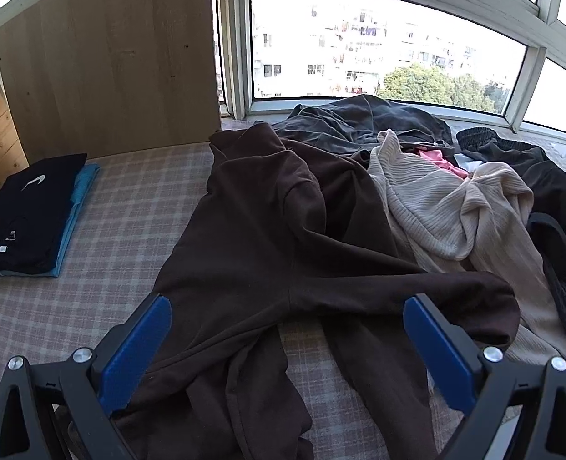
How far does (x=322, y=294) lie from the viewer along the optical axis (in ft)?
0.95

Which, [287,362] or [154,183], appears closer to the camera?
[287,362]

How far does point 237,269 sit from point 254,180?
12.4 centimetres

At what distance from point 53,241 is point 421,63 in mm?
901

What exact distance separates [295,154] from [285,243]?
0.12m

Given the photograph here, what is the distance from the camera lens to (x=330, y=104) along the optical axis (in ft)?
1.97

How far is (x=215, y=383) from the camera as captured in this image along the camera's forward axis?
9.57 inches

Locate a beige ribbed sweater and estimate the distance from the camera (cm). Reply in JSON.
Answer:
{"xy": [449, 211], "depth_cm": 32.9}

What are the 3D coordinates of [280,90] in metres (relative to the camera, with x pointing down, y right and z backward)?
(-0.335, -0.006, -0.619)

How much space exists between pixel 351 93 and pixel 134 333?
0.72m

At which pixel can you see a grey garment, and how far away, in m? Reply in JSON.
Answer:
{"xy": [358, 120], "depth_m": 0.576}

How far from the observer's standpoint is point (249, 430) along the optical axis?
202 millimetres

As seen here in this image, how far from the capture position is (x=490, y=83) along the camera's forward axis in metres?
0.61

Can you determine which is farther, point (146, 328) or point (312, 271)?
point (312, 271)

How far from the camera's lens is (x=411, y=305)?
0.316 ft

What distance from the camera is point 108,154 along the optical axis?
0.51 meters

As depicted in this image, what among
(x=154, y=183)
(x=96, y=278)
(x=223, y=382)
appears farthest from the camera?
(x=154, y=183)

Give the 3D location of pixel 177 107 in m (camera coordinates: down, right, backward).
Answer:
(-0.237, -0.207, -0.482)

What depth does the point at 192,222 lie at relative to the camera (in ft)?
1.25
